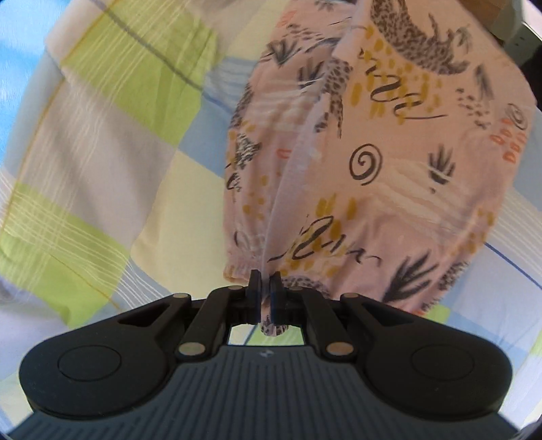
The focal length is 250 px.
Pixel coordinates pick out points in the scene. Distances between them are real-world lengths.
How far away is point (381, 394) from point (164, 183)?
0.962 ft

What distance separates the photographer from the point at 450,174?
0.176m

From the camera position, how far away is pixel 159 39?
21.5cm

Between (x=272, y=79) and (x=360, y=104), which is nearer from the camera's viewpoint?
(x=360, y=104)

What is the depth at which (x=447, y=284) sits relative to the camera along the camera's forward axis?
0.186 meters

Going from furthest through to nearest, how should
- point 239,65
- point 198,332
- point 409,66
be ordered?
point 239,65, point 409,66, point 198,332

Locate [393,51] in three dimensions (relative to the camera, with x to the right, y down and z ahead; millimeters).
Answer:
(119, -157, 180)

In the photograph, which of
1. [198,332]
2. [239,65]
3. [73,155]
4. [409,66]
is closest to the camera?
[198,332]

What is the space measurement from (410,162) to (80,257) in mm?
370

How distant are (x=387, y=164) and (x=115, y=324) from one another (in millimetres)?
208

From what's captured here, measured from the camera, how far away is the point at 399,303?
188mm

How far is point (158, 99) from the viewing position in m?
0.247

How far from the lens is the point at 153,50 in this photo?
0.217 m

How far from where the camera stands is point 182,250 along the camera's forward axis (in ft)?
0.909

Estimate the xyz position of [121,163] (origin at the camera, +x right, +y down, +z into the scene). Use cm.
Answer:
(-16.3, -5.9, 24.2)

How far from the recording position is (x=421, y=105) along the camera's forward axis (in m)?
0.180

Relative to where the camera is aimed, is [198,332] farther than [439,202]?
No

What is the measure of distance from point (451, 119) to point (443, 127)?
0.014 meters

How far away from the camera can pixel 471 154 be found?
167mm

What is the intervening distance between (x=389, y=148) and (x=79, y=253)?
1.157 ft

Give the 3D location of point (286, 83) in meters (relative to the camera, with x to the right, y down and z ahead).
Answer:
(0.019, -0.135, 0.228)

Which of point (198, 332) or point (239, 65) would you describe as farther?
point (239, 65)

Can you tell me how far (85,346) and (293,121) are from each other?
0.736ft
